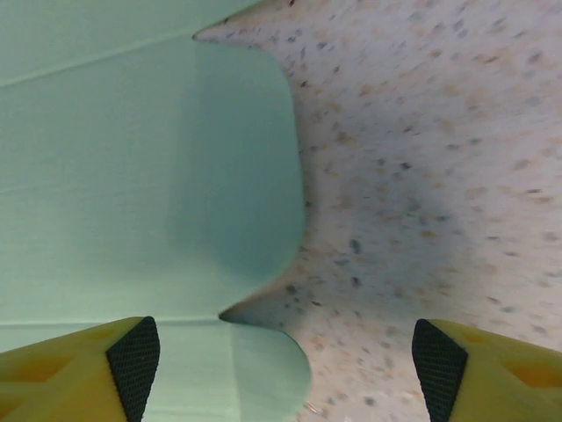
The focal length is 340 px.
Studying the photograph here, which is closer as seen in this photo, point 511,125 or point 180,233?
point 511,125

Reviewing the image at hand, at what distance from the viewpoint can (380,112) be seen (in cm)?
10.8

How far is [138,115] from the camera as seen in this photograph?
131 millimetres

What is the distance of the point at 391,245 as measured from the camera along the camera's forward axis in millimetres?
109

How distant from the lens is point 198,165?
0.410 ft

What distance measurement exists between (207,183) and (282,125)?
1.34 inches

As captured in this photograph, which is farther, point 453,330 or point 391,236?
point 391,236

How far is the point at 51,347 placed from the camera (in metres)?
0.072

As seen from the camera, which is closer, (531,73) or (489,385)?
(489,385)

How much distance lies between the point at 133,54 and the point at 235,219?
7.6 cm

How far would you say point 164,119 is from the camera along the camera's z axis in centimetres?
12.8

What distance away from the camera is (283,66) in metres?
0.116

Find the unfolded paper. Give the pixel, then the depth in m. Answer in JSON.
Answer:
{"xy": [105, 176], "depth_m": 0.137}

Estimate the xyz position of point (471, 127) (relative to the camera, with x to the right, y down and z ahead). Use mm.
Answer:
(57, -25, 101)

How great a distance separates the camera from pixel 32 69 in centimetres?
14.5

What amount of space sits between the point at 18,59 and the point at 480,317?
0.205 meters

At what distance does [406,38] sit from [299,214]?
0.064 m

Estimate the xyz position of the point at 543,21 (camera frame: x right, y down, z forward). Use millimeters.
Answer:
(74, -53, 95)
